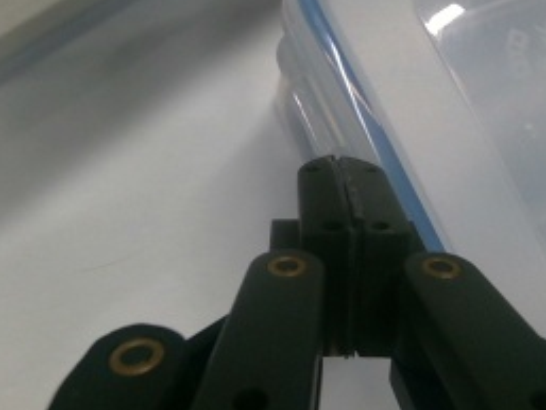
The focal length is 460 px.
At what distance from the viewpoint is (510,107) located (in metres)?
0.171

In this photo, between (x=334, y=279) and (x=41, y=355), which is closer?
(x=334, y=279)

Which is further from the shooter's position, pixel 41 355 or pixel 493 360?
pixel 41 355

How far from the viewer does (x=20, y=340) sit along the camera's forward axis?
0.471 ft

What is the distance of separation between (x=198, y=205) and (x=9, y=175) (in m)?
0.061

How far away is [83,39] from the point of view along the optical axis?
16.8cm

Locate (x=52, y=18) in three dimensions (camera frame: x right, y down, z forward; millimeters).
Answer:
(-73, -62, 159)

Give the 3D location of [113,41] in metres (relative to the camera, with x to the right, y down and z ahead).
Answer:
(-0.057, -0.059, 0.170)

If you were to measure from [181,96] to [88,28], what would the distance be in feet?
0.135

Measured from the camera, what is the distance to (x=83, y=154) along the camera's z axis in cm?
15.9

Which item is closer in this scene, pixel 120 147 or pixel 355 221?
pixel 355 221

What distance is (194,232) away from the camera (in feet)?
0.516

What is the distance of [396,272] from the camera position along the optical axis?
8.5 cm

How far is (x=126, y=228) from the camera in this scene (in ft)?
0.509

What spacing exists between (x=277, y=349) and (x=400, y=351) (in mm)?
31

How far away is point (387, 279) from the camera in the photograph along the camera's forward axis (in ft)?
0.280

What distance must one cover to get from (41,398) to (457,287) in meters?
0.128
